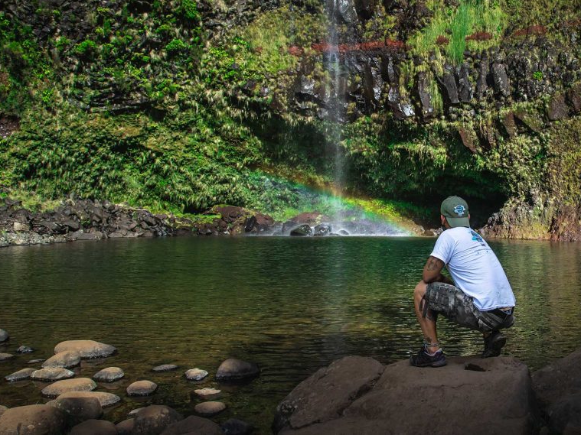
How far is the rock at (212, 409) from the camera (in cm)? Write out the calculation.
Edge pixels: (194, 408), (226, 408)
Actual size ≈ 36.3 cm
Apparent size = 226 - 194 = 32 px
Focal length ≈ 600 px
Distance from the camera = focal length * actual size / apparent size = 600 * 36.3 / 32 = 680.6 cm
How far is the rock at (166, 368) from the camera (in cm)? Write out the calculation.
Edge pixels: (152, 369), (178, 366)
Actual size ≈ 35.6 cm
Apparent size = sqrt((178 - 152)^2 + (369 - 366)^2) = 26 px
Distance from the camera = focal length * actual size / apparent size = 600 * 35.6 / 26 = 821.5 cm
